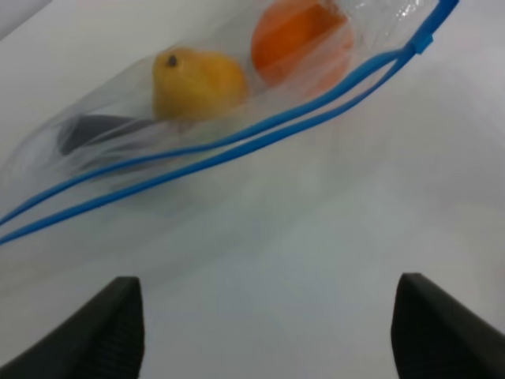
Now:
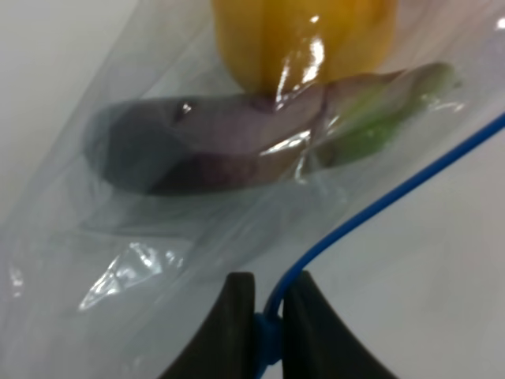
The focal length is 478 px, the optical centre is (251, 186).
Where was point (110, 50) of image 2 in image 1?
[91, 95]
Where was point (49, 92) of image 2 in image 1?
[47, 107]
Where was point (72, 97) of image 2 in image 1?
[60, 113]
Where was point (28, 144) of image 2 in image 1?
[25, 131]
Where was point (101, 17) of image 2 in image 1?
[91, 77]
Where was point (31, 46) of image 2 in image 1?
[44, 79]
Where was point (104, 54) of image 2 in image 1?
[87, 96]
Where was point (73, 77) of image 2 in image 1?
[65, 103]
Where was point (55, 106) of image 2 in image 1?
[49, 115]
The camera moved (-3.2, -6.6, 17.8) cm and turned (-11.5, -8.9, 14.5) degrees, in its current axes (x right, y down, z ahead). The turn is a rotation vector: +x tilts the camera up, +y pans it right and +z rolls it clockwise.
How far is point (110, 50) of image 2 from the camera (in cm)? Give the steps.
In image 1: (91, 95)
Lens distortion: small
With the camera's turn undone = (91, 95) rotated by (11.5, 8.9, -14.5) degrees = (134, 33)
Parallax in x = 134 - 110 = 24 px
Pixels from centre = 134 - 251 = -117 px
Depth = (focal length * move right - pixels from centre * move ahead) / parallax = (478 * (-3.2) - (-117) * 17.8) / 24 = (-1529.6 - (-2082.6)) / 24 = 553 / 24 = 23.0 cm
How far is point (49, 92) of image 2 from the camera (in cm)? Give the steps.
In image 1: (47, 107)
Lens distortion: small
With the camera's turn undone = (47, 107) rotated by (11.5, 8.9, -14.5) degrees = (98, 57)
Parallax in x = 98 - 49 = 49 px
Pixels from centre = 98 - 251 = -153 px
Depth = (focal length * move right - pixels from centre * move ahead) / parallax = (478 * (-3.2) - (-153) * 17.8) / 49 = (-1529.6 - (-2723.4)) / 49 = 1193.8 / 49 = 24.4 cm
